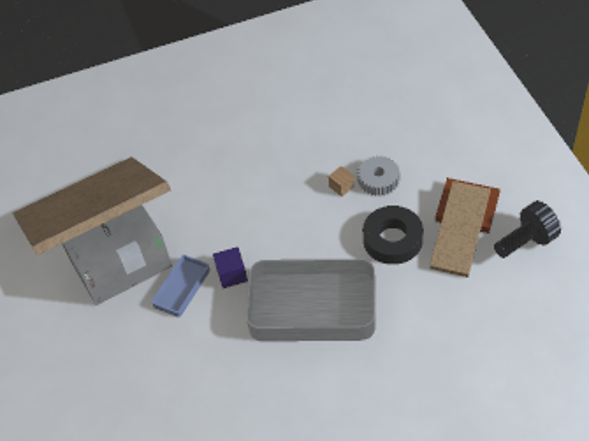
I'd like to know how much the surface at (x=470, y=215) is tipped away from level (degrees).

10°.

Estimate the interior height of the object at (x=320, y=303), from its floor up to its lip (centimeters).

2.6 cm.

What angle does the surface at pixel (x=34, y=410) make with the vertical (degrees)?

90°.

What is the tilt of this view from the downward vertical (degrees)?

36°.

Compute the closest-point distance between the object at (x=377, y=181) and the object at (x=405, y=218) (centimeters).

2.9 cm.

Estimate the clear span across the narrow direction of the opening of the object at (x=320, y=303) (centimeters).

8.2 cm.

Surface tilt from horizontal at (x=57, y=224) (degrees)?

34°.

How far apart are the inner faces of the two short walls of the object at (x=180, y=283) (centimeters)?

6.5 cm.

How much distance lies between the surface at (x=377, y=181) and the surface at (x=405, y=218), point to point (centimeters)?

6.5 cm.

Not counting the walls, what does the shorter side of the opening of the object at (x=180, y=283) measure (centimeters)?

3.1 cm.

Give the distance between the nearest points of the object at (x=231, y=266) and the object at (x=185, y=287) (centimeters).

0.7 cm.

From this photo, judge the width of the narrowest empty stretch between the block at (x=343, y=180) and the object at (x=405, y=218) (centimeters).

5.1 cm.

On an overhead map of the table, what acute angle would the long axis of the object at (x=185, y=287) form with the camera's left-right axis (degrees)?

63°.

